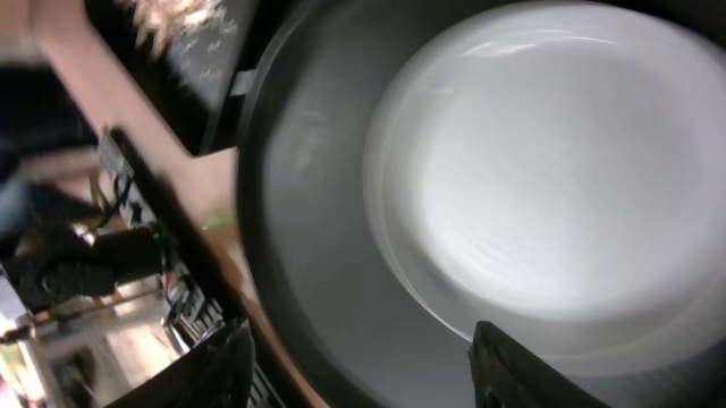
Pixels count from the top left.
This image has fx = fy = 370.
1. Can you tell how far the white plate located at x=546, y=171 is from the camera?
Its depth is about 20 centimetres.
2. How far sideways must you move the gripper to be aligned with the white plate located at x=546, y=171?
Something like 10 centimetres right.
